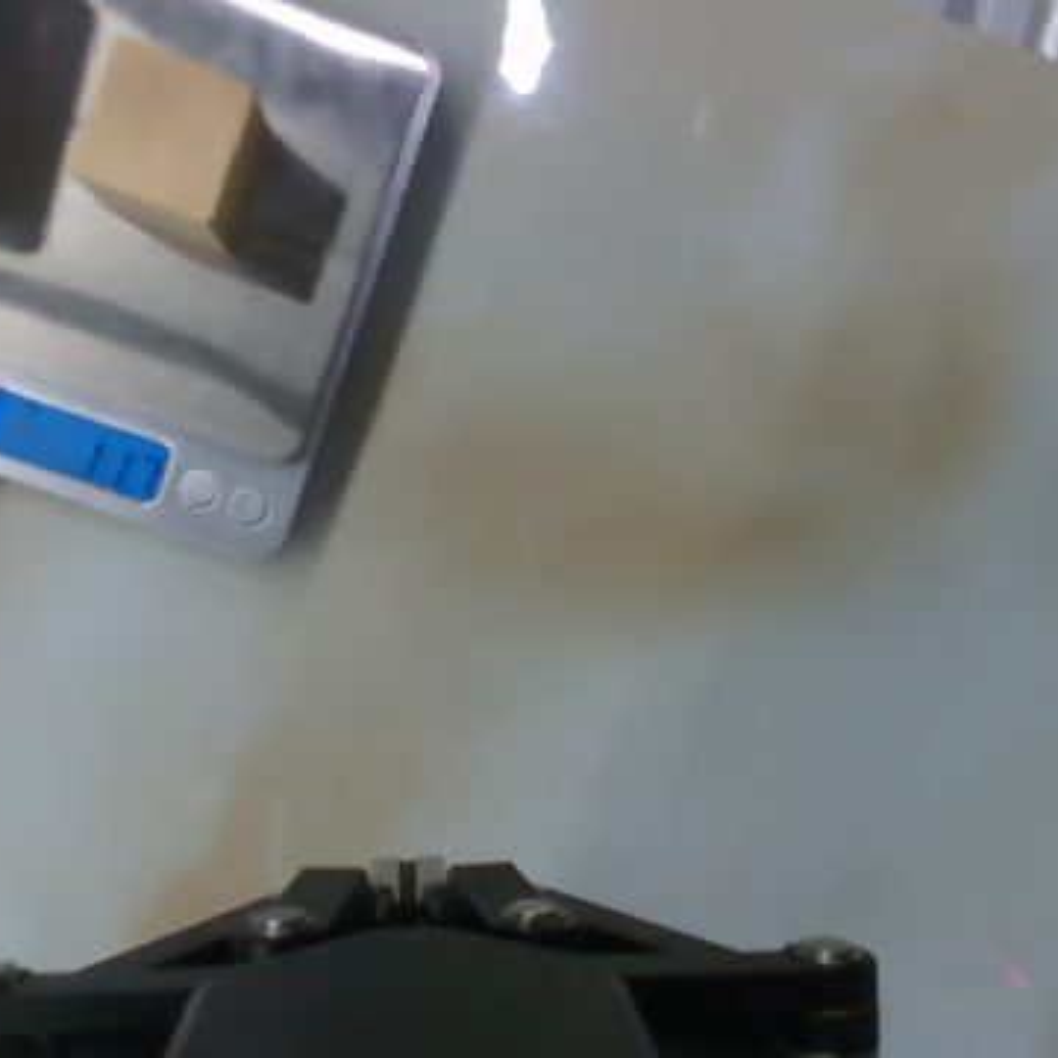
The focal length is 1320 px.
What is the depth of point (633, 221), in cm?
31.9
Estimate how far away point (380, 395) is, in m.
0.317
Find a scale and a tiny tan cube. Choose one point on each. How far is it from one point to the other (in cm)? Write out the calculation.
Scale: pixel (124, 386), depth ≈ 30.3 cm
Tiny tan cube: pixel (171, 142), depth ≈ 26.7 cm
Gap in the image plane ≈ 4.9 cm
Depth gap = 30.3 − 26.7 = 3.6 cm
Straight-line distance = √(gap in the image plane² + depth gap²) = √(4.9² + 3.6²) = 6.1 cm
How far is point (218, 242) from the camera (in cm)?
28.4
